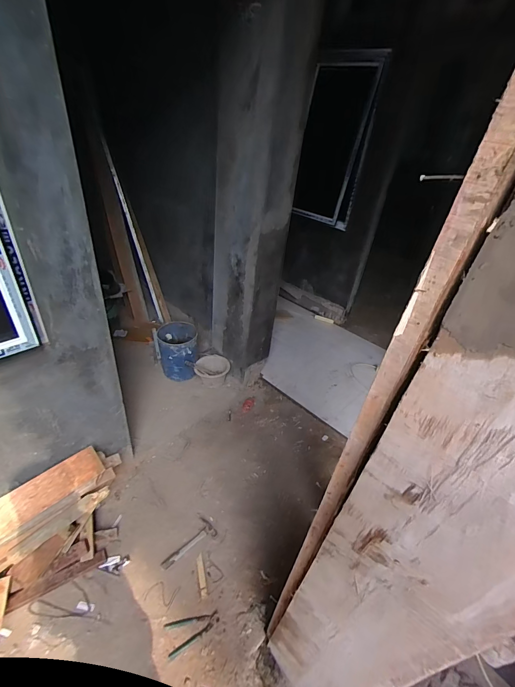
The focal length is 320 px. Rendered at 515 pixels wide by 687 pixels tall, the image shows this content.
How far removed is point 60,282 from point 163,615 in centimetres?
142.4

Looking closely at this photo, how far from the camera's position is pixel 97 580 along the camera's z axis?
1406 mm

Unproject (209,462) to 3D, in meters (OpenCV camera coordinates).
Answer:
(-0.299, 0.736, 1.986)

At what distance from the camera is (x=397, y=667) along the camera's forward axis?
0.761 metres

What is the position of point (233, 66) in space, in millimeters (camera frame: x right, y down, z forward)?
(-120, -1371, 1588)

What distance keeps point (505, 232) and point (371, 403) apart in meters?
0.312

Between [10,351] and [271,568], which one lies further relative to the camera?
[271,568]

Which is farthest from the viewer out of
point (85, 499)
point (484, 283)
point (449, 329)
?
point (85, 499)

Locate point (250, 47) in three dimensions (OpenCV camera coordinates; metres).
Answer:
(-0.034, -1.377, 1.493)

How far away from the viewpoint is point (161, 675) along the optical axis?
121.7 centimetres

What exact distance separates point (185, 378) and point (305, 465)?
3.485 feet

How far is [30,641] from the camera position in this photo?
123.4 centimetres

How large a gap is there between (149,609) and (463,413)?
1592mm

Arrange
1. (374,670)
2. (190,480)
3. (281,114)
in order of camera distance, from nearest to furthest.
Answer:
(374,670) < (281,114) < (190,480)

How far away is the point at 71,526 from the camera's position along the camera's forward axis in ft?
4.483

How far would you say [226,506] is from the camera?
1.799 metres

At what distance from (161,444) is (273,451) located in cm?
72.0

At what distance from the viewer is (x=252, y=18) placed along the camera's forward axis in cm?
145.5

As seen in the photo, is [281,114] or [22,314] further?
[281,114]

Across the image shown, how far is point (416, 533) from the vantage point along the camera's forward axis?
54.7 cm

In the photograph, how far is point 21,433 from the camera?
3.945ft

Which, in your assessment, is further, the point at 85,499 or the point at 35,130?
the point at 85,499

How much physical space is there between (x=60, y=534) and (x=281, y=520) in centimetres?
104.9
